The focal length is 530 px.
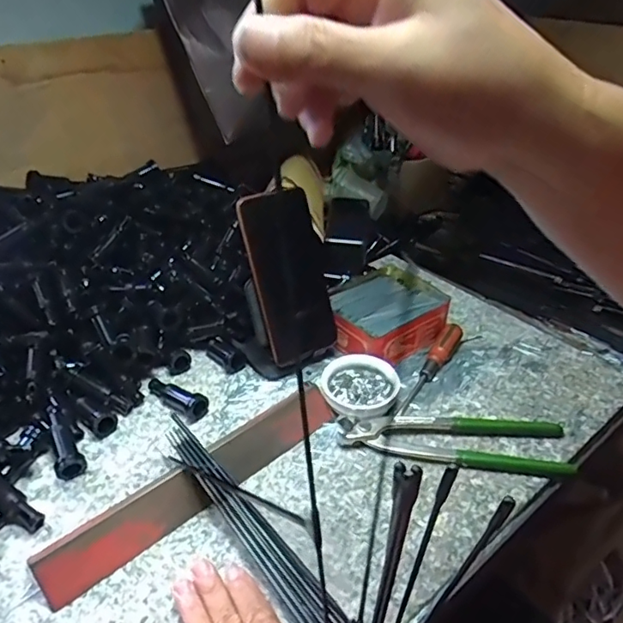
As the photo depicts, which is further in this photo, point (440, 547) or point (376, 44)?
point (440, 547)

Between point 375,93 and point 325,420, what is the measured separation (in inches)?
14.12

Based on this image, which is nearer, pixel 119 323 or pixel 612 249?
pixel 612 249

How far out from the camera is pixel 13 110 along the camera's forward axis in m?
0.615

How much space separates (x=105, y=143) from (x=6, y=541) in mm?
484

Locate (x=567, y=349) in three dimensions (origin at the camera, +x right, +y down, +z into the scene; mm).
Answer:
(286, 43, 597)

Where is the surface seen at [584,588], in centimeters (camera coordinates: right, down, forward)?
(44.4, 44.9, 86.8)

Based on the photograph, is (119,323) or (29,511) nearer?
(29,511)

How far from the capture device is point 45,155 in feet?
2.143

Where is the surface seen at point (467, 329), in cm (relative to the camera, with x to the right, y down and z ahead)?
(18.2, 2.2, 62.5)

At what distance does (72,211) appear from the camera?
1.982 feet

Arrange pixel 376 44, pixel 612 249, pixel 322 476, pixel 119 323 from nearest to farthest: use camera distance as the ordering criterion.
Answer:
pixel 376 44
pixel 612 249
pixel 322 476
pixel 119 323

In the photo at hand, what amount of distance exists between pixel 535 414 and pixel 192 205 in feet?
1.615

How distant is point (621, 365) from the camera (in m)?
0.612

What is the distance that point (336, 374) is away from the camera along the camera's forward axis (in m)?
0.545

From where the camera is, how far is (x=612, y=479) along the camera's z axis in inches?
38.67

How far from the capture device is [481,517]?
42.0 centimetres

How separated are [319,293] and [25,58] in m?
0.430

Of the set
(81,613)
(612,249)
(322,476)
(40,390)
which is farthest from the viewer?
(40,390)

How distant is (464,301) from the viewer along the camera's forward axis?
67.7 centimetres

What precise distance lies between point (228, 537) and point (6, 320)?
1.021ft

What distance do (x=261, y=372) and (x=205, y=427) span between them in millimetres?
85

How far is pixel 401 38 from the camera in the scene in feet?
0.581
